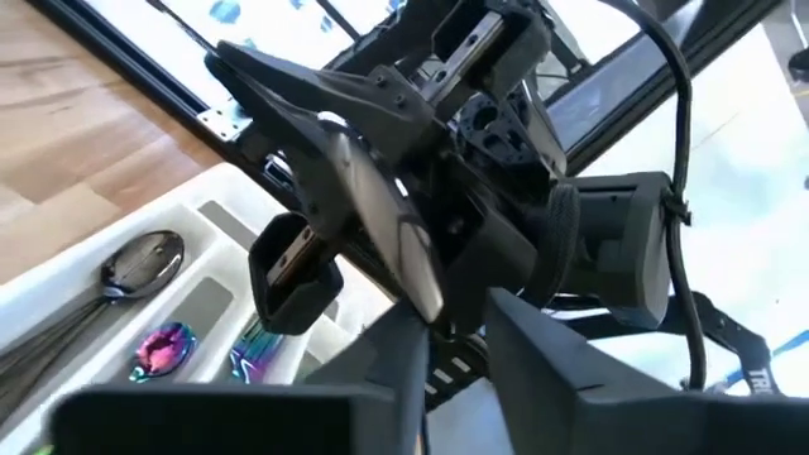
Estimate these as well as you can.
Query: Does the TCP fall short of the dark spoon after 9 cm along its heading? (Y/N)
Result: Y.
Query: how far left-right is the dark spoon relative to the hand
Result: Left: 22.3 cm.
